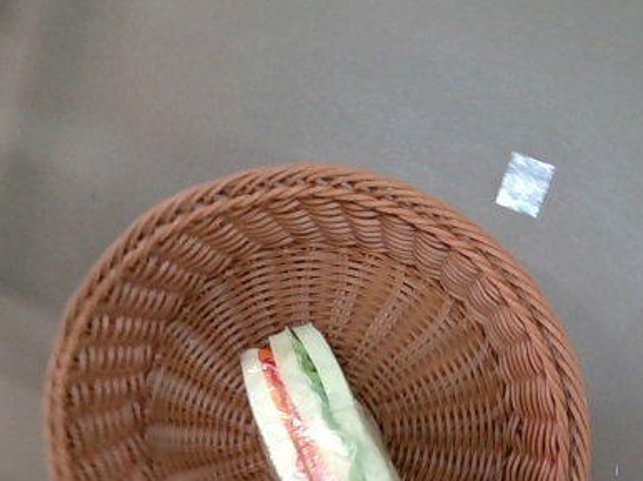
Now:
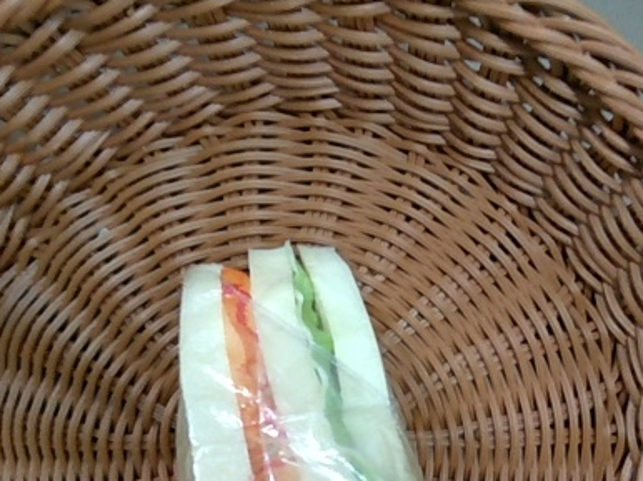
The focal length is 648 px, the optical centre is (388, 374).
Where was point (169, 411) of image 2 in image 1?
[253, 425]
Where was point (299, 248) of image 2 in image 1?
[294, 330]
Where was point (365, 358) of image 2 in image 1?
[338, 382]
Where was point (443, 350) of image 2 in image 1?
[388, 355]
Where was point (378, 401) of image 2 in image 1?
[347, 403]
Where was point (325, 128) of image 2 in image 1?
[290, 253]
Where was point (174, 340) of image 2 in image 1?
[244, 387]
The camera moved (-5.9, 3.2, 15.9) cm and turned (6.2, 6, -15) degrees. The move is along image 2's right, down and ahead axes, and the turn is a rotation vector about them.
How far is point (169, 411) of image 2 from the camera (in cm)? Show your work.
In image 1: (253, 425)
Lens distortion: small
Without the rotation = (253, 425) rotated by (-6.2, -6, 15) degrees = (161, 451)
Parallax in y = 451 − 411 = 40 px
Pixels from centre = 451 − 374 = 77 px
Depth = (focal length × move down − pixels from centre × move ahead) ÷ parallax = (648 × 3.2 − 77 × 15.9) ÷ 40 = (2073.6 − 1224.3) ÷ 40 = 849.3 ÷ 40 = 21.2 cm
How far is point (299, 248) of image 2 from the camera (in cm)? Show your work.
In image 1: (294, 330)
Lens distortion: small
Without the rotation = (294, 330) rotated by (-6.2, -6, 15) degrees = (230, 367)
Parallax in y = 367 − 248 = 119 px
Pixels from centre = 367 − 374 = -7 px
Depth = (focal length × move down − pixels from centre × move ahead) ÷ parallax = (648 × 3.2 − (-7) × 15.9) ÷ 119 = (2073.6 − (-111.3)) ÷ 119 = 2184.9 ÷ 119 = 18.4 cm
